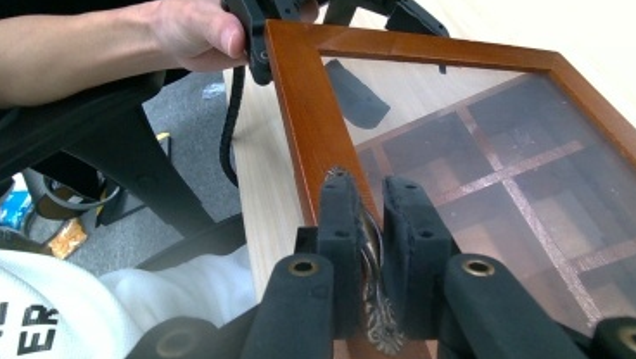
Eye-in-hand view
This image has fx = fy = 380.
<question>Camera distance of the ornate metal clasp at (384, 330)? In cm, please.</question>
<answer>9.0 cm.</answer>
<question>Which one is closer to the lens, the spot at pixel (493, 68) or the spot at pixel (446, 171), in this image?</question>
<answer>The spot at pixel (446, 171).</answer>
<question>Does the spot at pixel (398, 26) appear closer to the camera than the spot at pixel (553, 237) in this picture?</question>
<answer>No.</answer>
